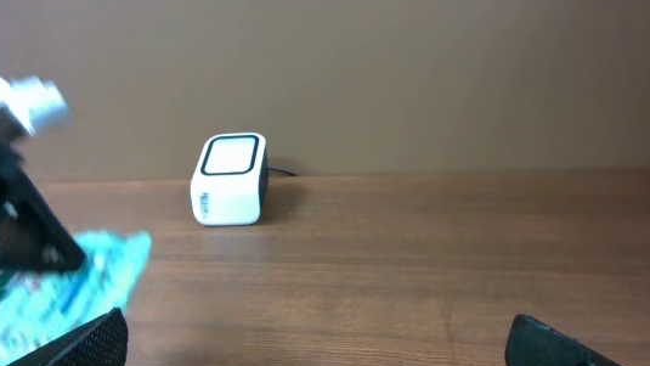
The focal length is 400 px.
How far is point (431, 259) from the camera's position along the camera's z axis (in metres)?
0.420

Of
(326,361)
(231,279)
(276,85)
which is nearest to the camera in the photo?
(326,361)

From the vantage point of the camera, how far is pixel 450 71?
55.7cm

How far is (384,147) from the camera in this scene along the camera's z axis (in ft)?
2.015

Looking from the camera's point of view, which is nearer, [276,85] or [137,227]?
[137,227]

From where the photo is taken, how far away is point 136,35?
574 millimetres

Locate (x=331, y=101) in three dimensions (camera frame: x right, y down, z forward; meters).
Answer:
(0.009, -0.121, 0.591)

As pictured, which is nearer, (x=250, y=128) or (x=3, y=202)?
(x=3, y=202)

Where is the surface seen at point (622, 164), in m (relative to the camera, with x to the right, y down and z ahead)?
(0.444, -0.027, 0.592)

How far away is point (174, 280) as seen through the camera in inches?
16.34

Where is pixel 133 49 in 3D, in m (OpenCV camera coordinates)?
(-0.287, -0.200, 0.583)

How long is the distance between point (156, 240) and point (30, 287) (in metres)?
0.230

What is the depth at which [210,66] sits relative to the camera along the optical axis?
58.3 cm

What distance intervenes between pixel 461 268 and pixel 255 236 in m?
0.241

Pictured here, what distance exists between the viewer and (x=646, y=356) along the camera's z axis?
29.5 cm

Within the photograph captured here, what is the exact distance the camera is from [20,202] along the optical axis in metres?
0.232

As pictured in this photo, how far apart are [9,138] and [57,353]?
0.233m

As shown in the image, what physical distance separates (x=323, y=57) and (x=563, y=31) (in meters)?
0.318

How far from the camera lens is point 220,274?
421mm

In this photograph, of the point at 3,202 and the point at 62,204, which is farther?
the point at 62,204

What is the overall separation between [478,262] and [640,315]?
0.136 meters

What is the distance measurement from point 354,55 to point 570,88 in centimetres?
30.4

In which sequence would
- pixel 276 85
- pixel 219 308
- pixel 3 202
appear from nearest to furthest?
1. pixel 3 202
2. pixel 219 308
3. pixel 276 85
